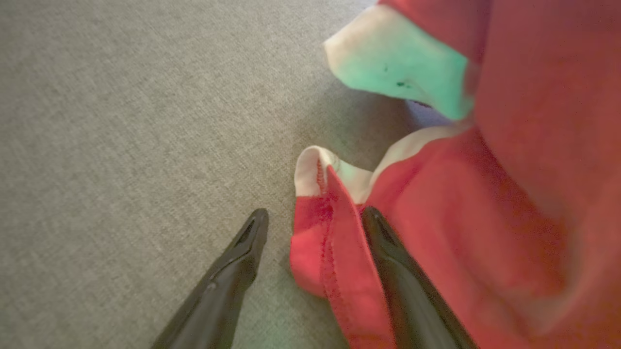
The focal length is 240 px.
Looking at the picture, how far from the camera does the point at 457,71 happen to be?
0.268 feet

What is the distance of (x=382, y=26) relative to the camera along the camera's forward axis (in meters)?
0.084

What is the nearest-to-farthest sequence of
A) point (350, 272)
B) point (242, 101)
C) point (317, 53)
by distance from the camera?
point (350, 272) < point (242, 101) < point (317, 53)

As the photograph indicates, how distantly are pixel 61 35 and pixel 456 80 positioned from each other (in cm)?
18.2

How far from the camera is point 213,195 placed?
0.100 metres

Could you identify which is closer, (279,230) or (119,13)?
(279,230)

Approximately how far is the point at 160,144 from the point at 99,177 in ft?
0.086

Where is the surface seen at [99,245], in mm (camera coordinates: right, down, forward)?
(-76, 19, 84)

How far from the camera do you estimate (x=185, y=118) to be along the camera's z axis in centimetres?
11.0

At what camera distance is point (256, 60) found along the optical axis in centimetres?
13.4

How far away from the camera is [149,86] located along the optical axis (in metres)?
0.111

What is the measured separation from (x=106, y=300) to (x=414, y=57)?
13.7 cm

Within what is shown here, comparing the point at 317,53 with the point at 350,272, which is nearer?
the point at 350,272

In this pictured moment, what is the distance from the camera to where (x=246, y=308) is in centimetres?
8.9

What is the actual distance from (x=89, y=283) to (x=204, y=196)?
48mm

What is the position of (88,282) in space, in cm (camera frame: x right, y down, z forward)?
(-7.7, 3.1, 8.0)

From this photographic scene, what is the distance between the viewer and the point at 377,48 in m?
0.088

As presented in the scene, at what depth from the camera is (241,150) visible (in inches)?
4.38

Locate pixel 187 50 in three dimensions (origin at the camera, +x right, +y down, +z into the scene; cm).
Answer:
(-6.6, -7.6, 12.5)

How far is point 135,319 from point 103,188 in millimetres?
51

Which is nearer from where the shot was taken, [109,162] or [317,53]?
[109,162]

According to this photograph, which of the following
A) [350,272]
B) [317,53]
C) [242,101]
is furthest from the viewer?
[317,53]

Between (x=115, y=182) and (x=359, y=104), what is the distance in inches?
4.96
